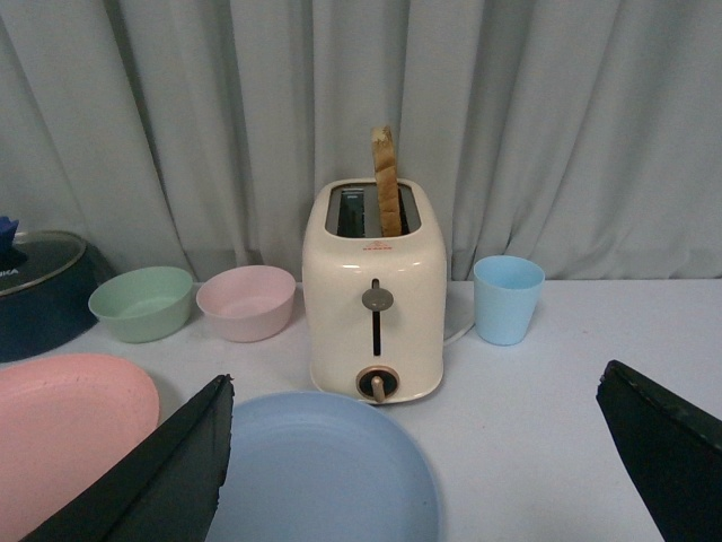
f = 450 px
Operator question: how far should I jog the arm left/right and up/down to center on the light blue plate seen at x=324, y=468 in metres?
Left: 0.040m / down: 0.259m
how far ahead of the gripper tips is the light blue plate along its axis
Report lengths in metres.
0.170m
Depth estimate for the toaster, please. Report lengths in metres.
0.360m
